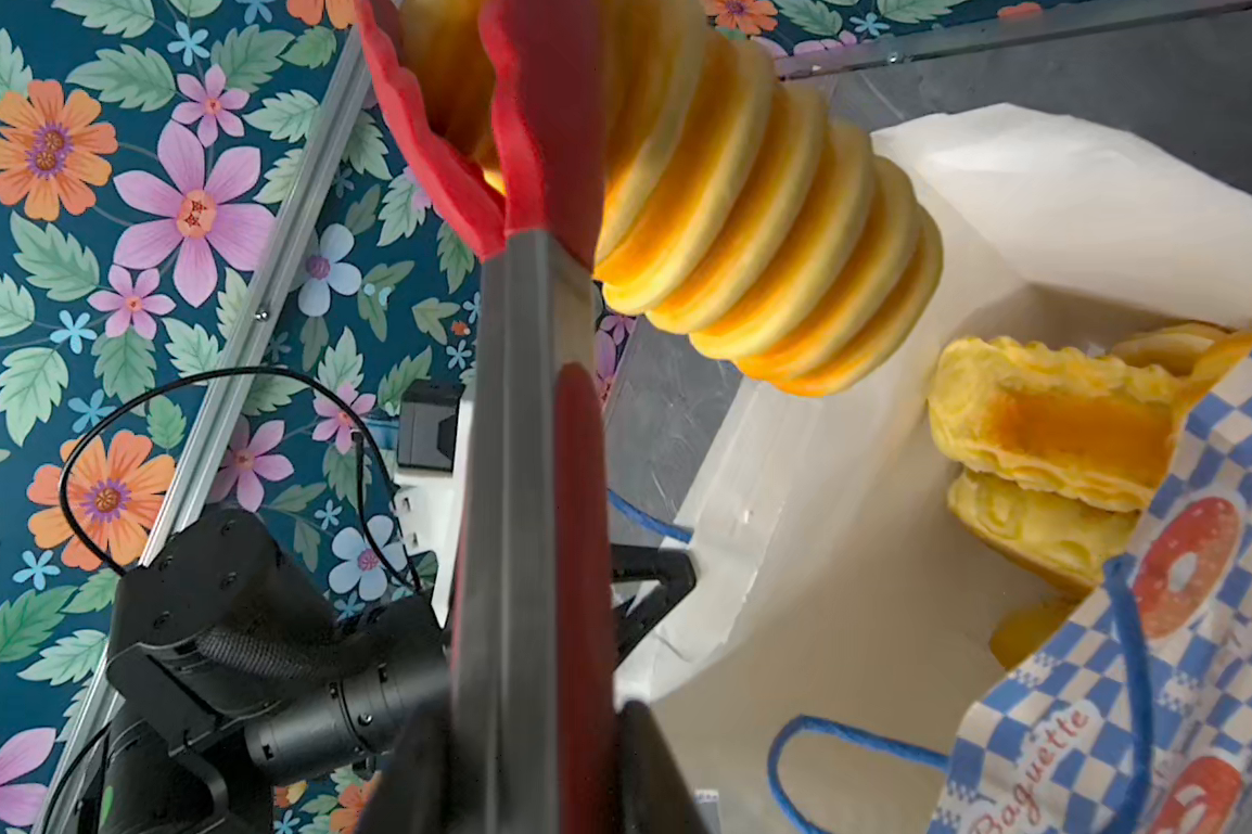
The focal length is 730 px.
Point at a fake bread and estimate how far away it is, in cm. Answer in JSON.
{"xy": [1051, 418], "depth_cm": 32.5}
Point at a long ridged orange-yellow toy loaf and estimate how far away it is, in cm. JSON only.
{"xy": [769, 238], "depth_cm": 14.7}
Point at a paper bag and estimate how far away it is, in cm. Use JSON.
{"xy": [848, 603], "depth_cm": 37.8}
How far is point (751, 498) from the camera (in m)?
0.325
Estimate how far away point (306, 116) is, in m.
0.688
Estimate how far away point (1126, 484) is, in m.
0.309
